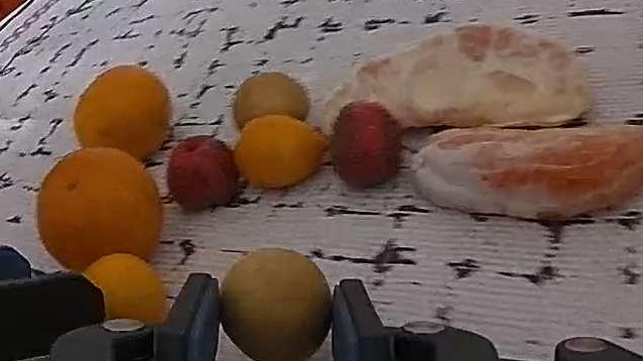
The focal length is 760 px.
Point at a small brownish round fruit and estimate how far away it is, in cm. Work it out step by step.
Pixel: (368, 141)
Edge pixels: (366, 101), (366, 188)
Size in pixels = 188 − 101 = 87 px
Real size ≈ 2.6 cm
Depth = focal length × real size / size in pixels = 760 × 2.6 / 87 = 22.7 cm
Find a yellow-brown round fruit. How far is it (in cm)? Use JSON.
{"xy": [272, 295], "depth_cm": 12.7}
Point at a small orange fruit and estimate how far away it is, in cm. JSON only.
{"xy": [99, 205], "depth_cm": 21.7}
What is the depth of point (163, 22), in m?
0.37
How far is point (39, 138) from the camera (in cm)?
32.5
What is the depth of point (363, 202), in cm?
22.2
